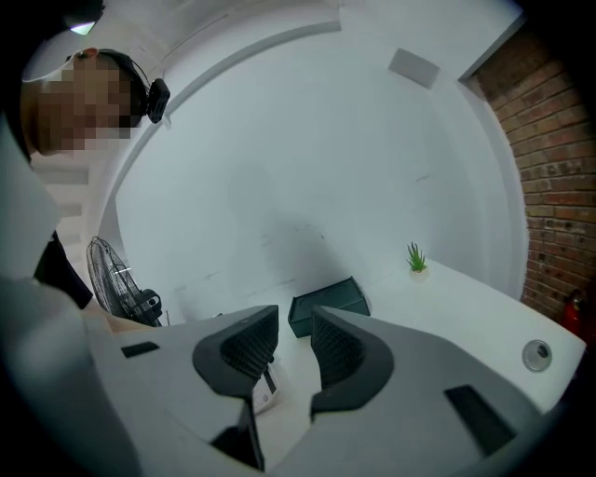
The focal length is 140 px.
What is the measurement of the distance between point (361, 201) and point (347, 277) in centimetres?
29.4

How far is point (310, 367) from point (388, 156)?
0.741m

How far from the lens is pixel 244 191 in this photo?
21.65 inches

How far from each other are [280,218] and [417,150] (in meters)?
0.642

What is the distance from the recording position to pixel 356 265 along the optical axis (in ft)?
1.692

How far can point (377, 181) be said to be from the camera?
18.47 inches

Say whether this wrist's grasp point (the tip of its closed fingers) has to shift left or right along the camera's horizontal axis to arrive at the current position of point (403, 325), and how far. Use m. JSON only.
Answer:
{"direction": "right", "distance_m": 0.278}

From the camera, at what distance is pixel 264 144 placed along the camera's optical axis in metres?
0.515

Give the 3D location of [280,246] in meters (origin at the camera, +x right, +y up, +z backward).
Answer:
(-0.067, -0.037, -0.552)

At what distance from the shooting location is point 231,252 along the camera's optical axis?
1.939 ft

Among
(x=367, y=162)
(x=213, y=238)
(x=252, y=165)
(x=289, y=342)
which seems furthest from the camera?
(x=213, y=238)

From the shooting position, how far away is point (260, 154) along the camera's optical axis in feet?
1.715

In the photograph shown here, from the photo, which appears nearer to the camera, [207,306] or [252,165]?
[252,165]

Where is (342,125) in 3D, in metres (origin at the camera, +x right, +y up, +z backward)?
(0.177, 0.446, -0.461)

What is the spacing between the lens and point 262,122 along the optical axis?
50.5 centimetres

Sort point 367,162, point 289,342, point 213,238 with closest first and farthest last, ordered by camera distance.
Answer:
point 289,342 < point 367,162 < point 213,238

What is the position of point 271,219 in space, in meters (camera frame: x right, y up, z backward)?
(-0.104, 0.070, -0.546)

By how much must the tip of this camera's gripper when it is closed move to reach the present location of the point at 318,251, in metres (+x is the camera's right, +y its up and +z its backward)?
(0.088, 0.000, -0.425)

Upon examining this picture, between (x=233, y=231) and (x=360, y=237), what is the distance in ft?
1.711

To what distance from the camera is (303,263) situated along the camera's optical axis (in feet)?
1.793

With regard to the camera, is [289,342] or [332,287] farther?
[332,287]

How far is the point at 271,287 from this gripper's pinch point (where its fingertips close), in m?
0.511

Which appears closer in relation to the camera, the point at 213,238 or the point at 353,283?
the point at 353,283

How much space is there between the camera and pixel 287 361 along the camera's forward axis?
33.2cm

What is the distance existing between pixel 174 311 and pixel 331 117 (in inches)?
56.76

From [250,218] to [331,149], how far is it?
42.1 centimetres

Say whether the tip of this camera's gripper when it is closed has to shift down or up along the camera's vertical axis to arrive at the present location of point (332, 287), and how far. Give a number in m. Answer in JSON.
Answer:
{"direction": "down", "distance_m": 0.140}
